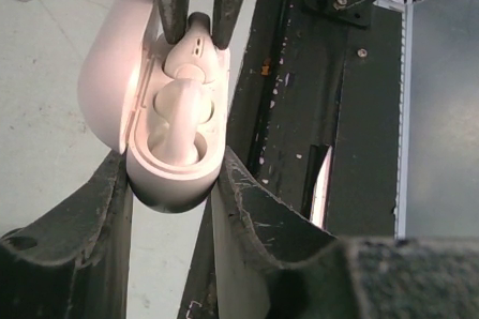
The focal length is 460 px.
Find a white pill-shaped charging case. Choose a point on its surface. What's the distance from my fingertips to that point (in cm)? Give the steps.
Where the fingertips would meet: at (176, 152), depth ≈ 14.9 cm
White pill-shaped charging case: at (153, 85), depth ≈ 12.9 cm
Forward = object depth − fingertip depth = 12.9 − 14.9 = -2.0 cm
Right of the fingertips ≈ -0.6 cm
Down from the fingertips ≈ -2.1 cm
Distance = √(forward² + right² + down²) = √((-2.0)² + (-0.6)² + (-2.1)²) = 3.0 cm
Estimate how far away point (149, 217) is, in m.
0.34
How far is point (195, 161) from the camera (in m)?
0.11
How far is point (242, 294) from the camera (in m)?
0.07
